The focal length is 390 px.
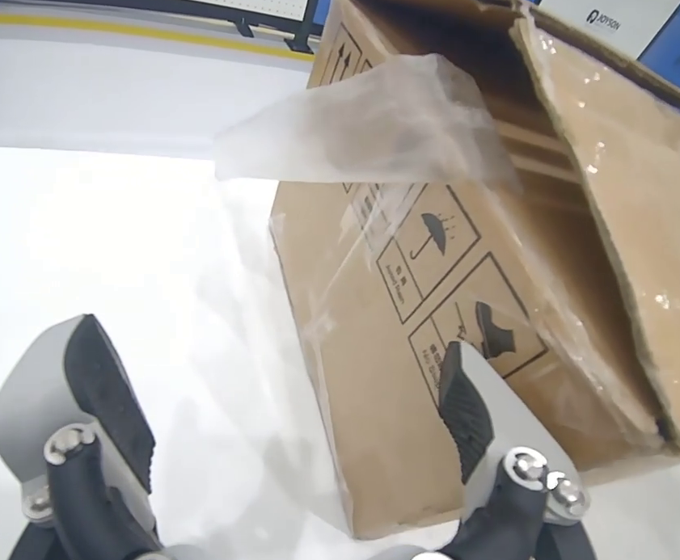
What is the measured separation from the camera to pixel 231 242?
0.291 m

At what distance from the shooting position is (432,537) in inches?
8.00

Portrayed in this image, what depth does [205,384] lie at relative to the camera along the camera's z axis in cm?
21.5

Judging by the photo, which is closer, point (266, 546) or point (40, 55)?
point (266, 546)

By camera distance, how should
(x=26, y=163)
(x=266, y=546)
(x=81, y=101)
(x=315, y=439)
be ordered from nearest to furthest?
1. (x=266, y=546)
2. (x=315, y=439)
3. (x=26, y=163)
4. (x=81, y=101)

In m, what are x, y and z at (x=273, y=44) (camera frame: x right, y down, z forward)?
(-0.365, -1.284, 2.192)

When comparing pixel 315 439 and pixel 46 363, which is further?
pixel 315 439

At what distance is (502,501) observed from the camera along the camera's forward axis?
70 mm

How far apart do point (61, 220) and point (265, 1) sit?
227.1 cm

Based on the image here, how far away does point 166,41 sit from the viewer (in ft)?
5.928

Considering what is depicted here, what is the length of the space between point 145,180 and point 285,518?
266 mm

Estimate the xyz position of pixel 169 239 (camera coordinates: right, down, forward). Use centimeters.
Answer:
(-12.3, -3.0, 27.2)

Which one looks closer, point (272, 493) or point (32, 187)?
point (272, 493)

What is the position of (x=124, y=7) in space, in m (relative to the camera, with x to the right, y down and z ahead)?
(-1.010, -1.284, 1.787)

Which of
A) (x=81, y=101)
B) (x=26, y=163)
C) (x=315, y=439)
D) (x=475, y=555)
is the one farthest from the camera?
(x=81, y=101)

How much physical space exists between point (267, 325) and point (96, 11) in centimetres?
225.0

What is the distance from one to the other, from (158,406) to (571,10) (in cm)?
357.8

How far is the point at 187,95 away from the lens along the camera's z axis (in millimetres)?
1593

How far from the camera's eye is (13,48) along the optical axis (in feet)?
4.508

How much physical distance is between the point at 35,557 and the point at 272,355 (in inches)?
7.31

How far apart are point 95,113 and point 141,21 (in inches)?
32.93

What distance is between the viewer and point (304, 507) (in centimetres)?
19.2

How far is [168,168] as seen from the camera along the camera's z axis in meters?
0.317
